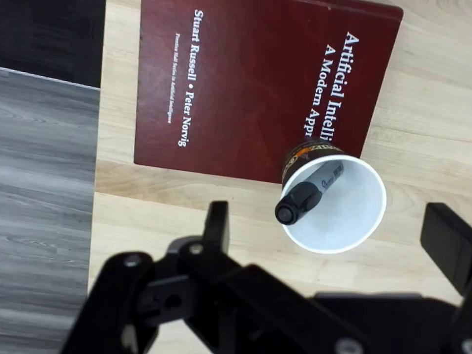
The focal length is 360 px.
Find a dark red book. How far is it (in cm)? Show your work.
Pixel: (262, 70)
Edge pixels: (139, 82), (378, 94)
Size in pixels = √((378 − 139)² + (94 − 82)²) = 239 px
Actual size ≈ 24.0 cm
Depth = focal length × actual size ÷ size in pixels = 360 × 24.0 ÷ 239 = 36.2 cm
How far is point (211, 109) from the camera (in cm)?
36.7
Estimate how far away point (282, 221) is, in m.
0.27
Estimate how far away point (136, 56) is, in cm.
37.8
